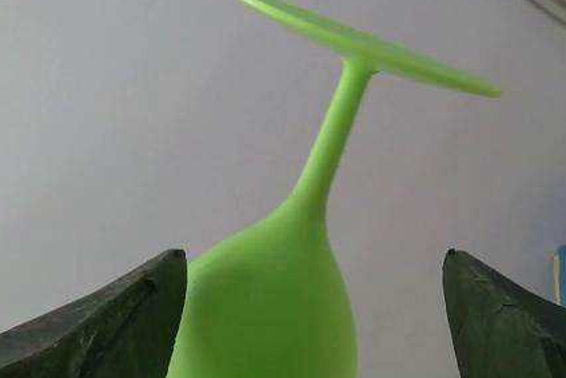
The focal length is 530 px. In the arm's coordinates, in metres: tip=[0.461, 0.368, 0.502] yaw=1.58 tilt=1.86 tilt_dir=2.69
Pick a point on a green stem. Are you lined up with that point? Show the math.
Green stem: at (310, 195)
Spot straight below the gripper: (316, 251)
Offset right in the image ≈ 0.009 m
Offset up in the image ≈ 0.012 m
Image right, in the arm's axes = (cos(yaw), sin(yaw)) = (cos(1.58), sin(1.58)) = (-0.009, 1.000)
Image up, in the arm's axes = (-sin(yaw), cos(yaw)) = (-1.000, -0.009)
Move = offset right · image right + offset up · image up = 0.009 · (-0.009, 1.000) + 0.012 · (-1.000, -0.009) = (-0.012, 0.009) m
Target = tip + move = (0.461, 0.368) + (-0.012, 0.009) = (0.449, 0.377) m
Length of the move = √((-0.012)² + 0.009²) = 0.015 m
Lined up (within 0.02 m)? 0.015 < 0.02, so yes
